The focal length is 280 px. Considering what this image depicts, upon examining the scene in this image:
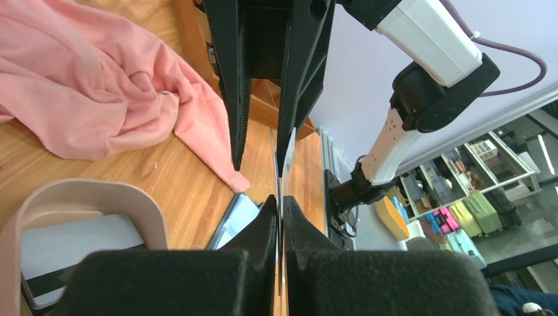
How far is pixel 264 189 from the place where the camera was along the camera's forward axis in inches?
19.38

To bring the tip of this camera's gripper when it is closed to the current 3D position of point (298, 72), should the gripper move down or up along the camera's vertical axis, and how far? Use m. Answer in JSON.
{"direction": "up", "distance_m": 0.062}

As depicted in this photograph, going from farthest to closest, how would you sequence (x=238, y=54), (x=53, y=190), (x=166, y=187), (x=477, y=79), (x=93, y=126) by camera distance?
(x=477, y=79) > (x=166, y=187) > (x=93, y=126) > (x=53, y=190) > (x=238, y=54)

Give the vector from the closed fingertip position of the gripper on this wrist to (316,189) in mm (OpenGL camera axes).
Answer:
(78, -49, -520)

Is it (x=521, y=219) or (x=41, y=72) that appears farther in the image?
(x=521, y=219)

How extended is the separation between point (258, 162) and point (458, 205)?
172.07 inches

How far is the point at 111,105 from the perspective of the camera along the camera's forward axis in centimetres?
27.9

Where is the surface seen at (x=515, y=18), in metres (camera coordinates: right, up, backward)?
(0.585, 0.359, -0.710)

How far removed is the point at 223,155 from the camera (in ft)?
1.393

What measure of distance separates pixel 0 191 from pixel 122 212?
8.2 cm

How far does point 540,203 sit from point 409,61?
4.440 metres

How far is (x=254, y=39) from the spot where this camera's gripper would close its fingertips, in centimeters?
9.7

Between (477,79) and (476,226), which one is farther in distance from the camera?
(476,226)

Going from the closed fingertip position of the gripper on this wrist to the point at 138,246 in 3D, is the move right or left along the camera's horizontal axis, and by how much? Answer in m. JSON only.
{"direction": "left", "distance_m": 0.125}

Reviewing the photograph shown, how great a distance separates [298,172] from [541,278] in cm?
501.1

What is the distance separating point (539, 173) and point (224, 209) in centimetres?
515.6

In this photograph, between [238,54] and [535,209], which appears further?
[535,209]

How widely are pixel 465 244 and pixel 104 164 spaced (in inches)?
173.14

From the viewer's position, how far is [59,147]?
24.2cm

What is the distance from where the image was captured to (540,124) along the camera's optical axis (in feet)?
13.913

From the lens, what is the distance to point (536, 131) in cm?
422.7

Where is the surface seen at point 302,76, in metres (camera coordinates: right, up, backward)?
(0.009, 0.041, -0.139)

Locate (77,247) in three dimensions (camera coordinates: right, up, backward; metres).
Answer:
(-0.152, -0.064, -0.207)

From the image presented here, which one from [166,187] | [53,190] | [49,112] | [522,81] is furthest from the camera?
[522,81]

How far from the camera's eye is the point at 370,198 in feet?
2.127

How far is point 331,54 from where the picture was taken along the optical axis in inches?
31.89

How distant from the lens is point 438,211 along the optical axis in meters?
4.111
